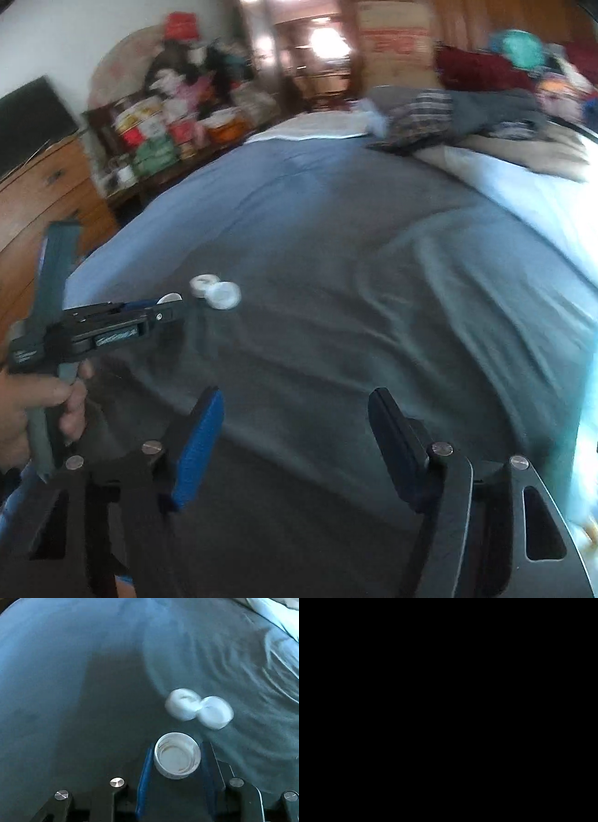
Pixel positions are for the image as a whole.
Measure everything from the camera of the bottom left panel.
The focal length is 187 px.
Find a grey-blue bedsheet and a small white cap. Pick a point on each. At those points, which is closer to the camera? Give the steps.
Grey-blue bedsheet: pixel (83, 692), depth ≈ 16.4 cm
Small white cap: pixel (177, 756), depth ≈ 12.1 cm
Compare the depths: 12.1 < 16.4
Closer: small white cap
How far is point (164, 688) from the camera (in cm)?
19.4
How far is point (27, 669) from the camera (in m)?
0.164
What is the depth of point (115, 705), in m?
0.164
